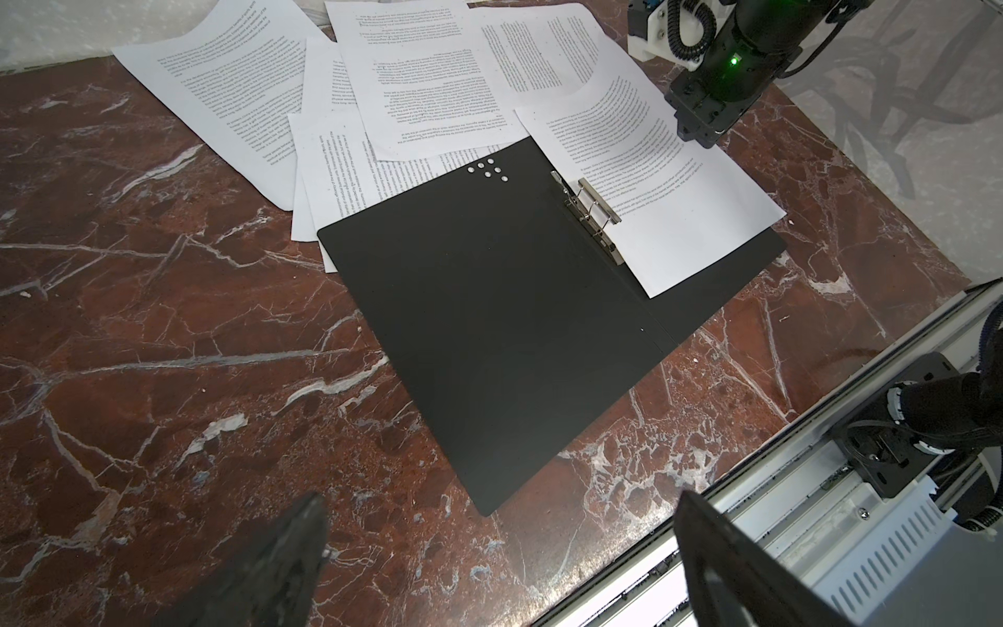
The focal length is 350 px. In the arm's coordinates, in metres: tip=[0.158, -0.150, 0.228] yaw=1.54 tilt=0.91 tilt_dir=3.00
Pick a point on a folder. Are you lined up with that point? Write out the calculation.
Folder: pixel (520, 329)
Where the gripper would land if lowered straight down: (459, 496)
Offset right in the picture: about 0.056 m
Offset up in the picture: about 0.142 m
Picture right, in the arm's axes = (cos(yaw), sin(yaw)) = (cos(1.54), sin(1.54)) = (0.031, 1.000)
Picture up, in the arm's axes = (-sin(yaw), cos(yaw)) = (-1.000, 0.031)
Move = offset right * picture right + offset up * picture up = 0.056 * (0.031, 1.000) + 0.142 * (-1.000, 0.031) = (-0.140, 0.060) m
New position = tip + move = (0.158, -0.150) + (-0.140, 0.060) = (0.018, -0.090) m
Length of the move = sqrt((-0.140)^2 + 0.060^2) = 0.152 m
Lined up (within 0.02 m)? 0.152 >= 0.02, so no
